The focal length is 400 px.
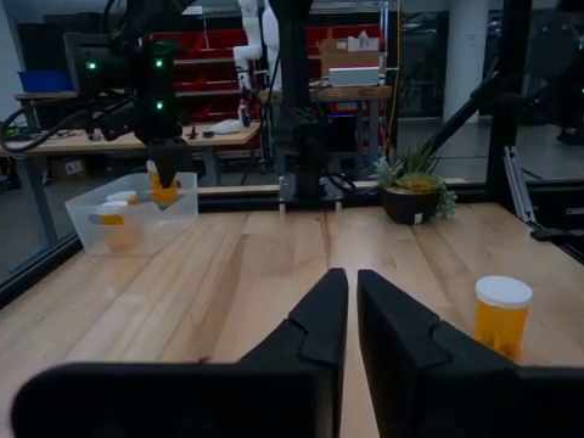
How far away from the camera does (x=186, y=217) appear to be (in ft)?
2.284

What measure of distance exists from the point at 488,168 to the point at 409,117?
13.634 ft

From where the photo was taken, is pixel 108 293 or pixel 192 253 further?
pixel 192 253

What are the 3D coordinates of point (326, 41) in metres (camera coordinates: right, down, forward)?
(0.221, -1.112, 2.465)

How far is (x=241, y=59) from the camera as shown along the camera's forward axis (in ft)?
7.310

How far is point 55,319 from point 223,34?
3.474 m

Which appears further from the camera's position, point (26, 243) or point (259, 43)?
point (26, 243)

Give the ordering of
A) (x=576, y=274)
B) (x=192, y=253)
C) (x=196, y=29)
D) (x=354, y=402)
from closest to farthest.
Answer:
(x=354, y=402) → (x=576, y=274) → (x=192, y=253) → (x=196, y=29)

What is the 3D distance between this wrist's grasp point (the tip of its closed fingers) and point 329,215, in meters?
0.612

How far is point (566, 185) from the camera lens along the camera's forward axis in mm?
727

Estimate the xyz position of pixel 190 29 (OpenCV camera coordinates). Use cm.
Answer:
(-87.7, -164.5, 349.4)

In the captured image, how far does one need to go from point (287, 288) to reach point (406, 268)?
0.526 feet

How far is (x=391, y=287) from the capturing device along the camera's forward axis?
90 mm

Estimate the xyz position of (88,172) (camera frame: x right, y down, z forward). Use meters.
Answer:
(-1.868, -0.431, 3.764)

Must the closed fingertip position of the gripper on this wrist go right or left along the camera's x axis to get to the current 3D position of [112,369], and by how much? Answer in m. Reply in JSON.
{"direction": "left", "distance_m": 0.035}

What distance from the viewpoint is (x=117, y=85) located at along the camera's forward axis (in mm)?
539

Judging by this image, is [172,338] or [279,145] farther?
[279,145]

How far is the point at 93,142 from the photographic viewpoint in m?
2.130

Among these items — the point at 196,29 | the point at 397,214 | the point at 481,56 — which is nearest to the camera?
the point at 397,214

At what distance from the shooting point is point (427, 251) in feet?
1.814

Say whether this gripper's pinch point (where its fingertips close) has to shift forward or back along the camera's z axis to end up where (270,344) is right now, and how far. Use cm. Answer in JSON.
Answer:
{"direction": "back", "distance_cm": 4.3}

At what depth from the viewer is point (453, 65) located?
437.1cm

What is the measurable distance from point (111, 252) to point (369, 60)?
2.238 meters

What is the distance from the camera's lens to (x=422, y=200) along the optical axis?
625 mm

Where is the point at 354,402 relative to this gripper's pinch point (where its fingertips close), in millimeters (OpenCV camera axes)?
(32, 127, 203)

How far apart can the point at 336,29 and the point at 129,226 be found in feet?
10.880

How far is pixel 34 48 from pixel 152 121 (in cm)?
412.3
